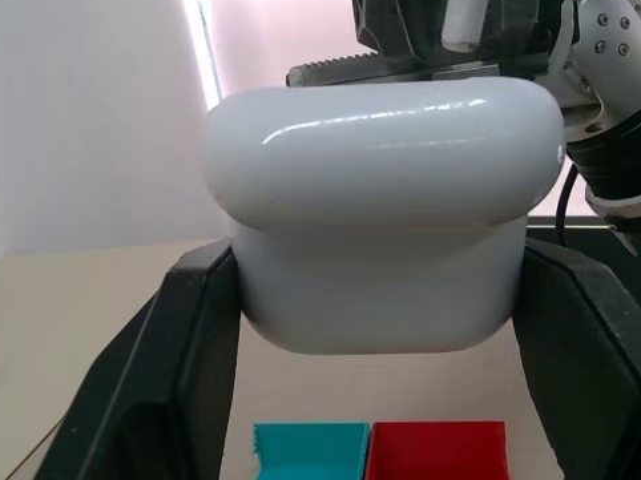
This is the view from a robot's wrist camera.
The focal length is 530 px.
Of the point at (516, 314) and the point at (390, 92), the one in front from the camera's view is the point at (390, 92).
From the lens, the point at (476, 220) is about 2.9 inches away.
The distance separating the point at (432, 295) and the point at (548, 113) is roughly 1.4 inches.
